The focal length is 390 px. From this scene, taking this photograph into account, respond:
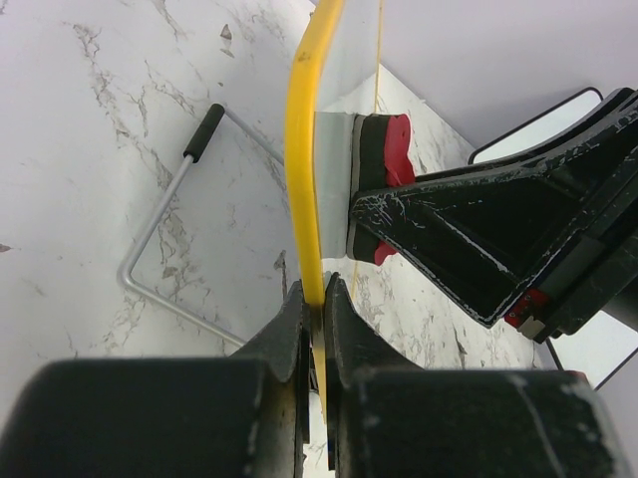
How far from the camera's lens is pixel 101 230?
0.198m

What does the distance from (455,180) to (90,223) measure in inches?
6.95

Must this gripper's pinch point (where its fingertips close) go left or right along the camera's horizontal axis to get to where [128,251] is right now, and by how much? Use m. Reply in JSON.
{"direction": "left", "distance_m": 0.102}

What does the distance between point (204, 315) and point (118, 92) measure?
14.4 cm

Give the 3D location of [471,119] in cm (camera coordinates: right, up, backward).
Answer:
(25.4, 20.9, -67.3)

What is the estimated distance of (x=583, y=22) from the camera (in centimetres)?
50.5

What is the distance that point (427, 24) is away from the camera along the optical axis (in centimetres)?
49.8

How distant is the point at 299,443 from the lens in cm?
6.5

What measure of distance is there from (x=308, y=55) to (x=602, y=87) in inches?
28.05

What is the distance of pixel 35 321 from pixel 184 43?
21.9cm

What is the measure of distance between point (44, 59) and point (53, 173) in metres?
0.069

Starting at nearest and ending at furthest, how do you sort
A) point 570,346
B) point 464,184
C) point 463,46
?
point 464,184, point 463,46, point 570,346

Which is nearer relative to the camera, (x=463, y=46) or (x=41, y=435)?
(x=41, y=435)

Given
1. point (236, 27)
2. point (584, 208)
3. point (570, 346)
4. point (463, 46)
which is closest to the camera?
point (584, 208)

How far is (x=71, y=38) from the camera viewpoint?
0.733ft

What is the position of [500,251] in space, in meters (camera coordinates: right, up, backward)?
(0.071, -0.004, -0.157)

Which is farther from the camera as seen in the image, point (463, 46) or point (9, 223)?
point (463, 46)

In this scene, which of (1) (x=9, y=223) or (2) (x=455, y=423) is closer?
(2) (x=455, y=423)

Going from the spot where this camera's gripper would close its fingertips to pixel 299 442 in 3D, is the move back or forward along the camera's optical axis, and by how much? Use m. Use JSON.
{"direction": "back", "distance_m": 0.085}

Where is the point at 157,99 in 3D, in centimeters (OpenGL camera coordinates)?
(-10.9, 9.2, -25.1)

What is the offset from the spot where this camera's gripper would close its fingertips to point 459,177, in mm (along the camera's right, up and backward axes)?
(57, 45, -11)

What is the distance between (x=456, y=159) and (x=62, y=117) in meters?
0.562

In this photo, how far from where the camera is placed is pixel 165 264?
0.714ft

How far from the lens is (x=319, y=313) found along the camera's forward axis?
108 mm

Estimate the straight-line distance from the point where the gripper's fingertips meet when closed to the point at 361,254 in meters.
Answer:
0.049

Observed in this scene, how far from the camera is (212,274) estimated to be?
237mm

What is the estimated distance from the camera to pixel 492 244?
0.521 feet
